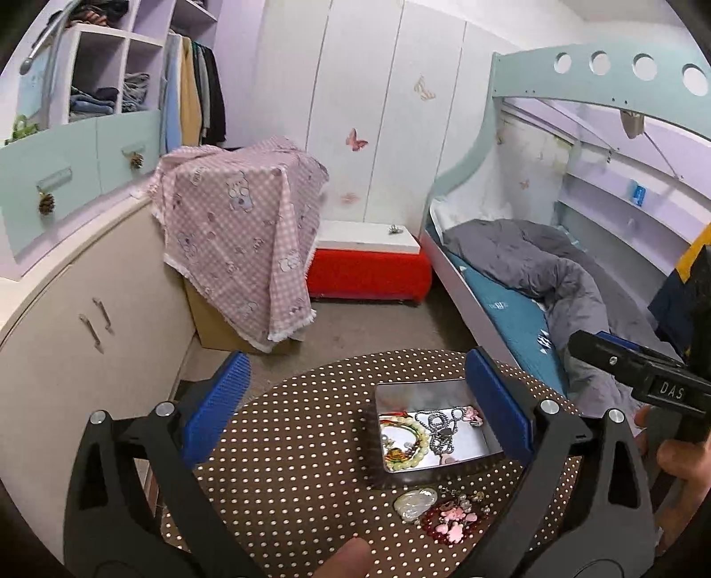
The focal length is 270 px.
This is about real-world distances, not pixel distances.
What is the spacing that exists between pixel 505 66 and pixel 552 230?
3.461 ft

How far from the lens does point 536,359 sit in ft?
2.491

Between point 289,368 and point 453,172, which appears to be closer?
point 289,368

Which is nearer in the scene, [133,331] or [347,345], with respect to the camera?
[133,331]

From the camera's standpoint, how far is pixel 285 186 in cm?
79.3

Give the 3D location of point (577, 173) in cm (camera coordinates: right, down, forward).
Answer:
(163.3, -75.2, 144.2)

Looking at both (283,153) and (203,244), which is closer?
(203,244)

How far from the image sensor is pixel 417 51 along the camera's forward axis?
3.726 ft

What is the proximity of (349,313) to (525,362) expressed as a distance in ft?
3.188

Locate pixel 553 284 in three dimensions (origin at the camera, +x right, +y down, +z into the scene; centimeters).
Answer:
(84.0, 4.0, 95.9)

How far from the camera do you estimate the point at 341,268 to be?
1418 millimetres

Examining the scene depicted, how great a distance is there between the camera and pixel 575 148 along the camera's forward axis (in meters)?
1.424

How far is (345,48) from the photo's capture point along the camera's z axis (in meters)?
1.104

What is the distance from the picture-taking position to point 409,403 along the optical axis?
274 mm

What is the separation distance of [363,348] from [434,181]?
1069mm

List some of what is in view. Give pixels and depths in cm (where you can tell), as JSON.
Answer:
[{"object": "red bench", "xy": [369, 271], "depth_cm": 145.0}, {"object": "pale bead bracelet", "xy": [425, 440]}, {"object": "round brown dotted table", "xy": [302, 445], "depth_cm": 24.0}, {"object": "shiny metal tin", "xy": [418, 396], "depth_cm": 26.7}, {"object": "cream cabinet", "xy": [89, 320]}, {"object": "grey quilt", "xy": [556, 276], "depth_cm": 93.9}]

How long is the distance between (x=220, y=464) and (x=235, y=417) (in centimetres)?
6.1

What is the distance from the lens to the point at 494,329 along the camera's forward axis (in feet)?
3.055
